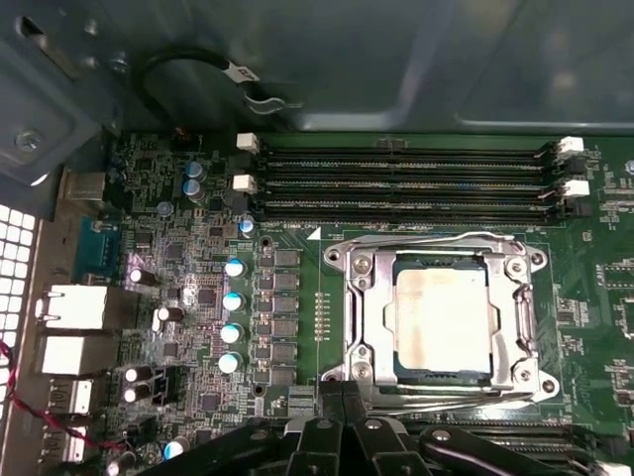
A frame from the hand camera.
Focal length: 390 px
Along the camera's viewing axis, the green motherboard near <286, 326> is 6.7 inches out.
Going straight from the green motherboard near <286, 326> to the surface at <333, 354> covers 1.0 inches.
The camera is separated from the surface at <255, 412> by 6.7 inches.
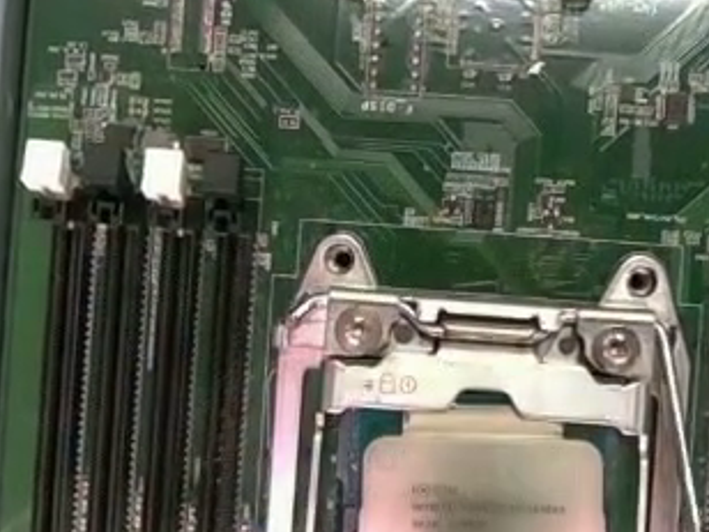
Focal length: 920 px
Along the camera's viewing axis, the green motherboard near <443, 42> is 6.7 inches out.
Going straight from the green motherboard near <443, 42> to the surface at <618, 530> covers 3.7 inches.
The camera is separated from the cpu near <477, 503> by 6.3 inches.
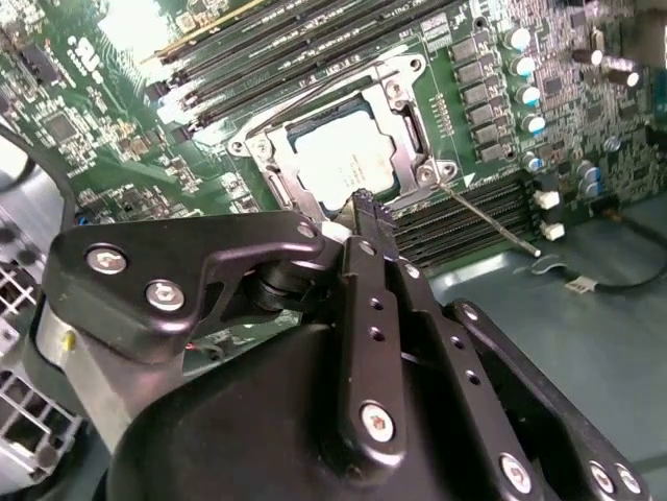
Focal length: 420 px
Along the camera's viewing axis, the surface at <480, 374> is 3.3 inches out.
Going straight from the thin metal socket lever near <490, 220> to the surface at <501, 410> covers 6.4 inches.
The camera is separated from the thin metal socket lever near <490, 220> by 8.8 inches.
